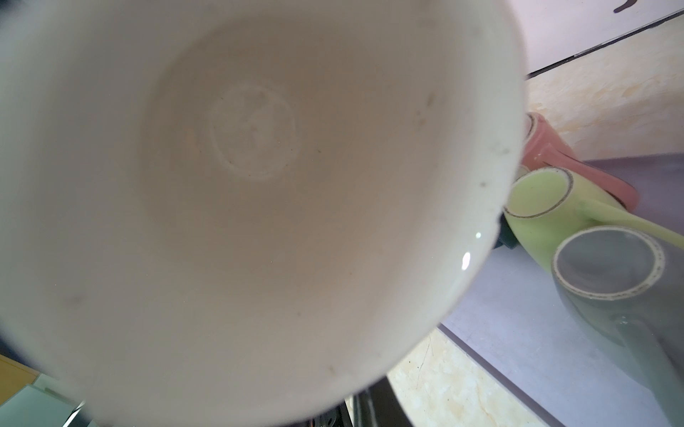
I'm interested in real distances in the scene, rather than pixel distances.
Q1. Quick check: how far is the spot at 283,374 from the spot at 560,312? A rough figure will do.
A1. about 31 cm

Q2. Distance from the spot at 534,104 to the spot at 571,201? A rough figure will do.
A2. about 37 cm

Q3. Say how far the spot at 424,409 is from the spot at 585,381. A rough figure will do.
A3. about 17 cm

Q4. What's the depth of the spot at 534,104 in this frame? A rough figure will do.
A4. about 46 cm

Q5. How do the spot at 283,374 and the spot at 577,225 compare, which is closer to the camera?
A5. the spot at 283,374

